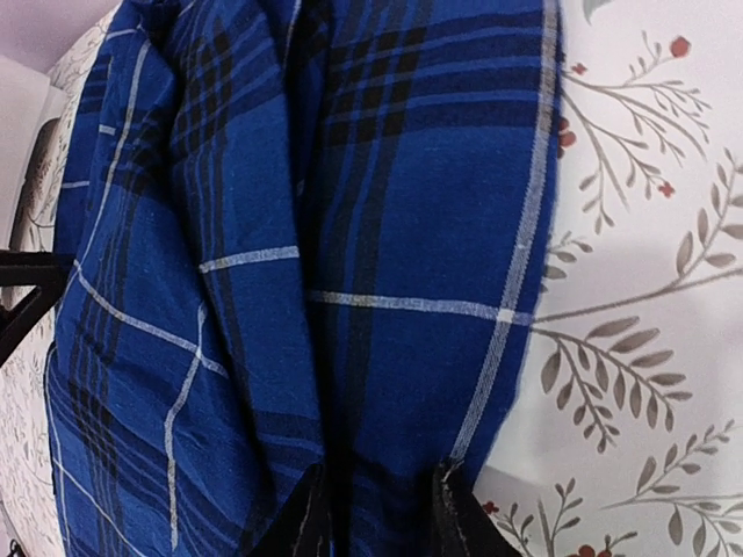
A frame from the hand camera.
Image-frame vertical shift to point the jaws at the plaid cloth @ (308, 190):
Up.
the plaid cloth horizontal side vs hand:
Left.
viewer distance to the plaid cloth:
0.112 metres.
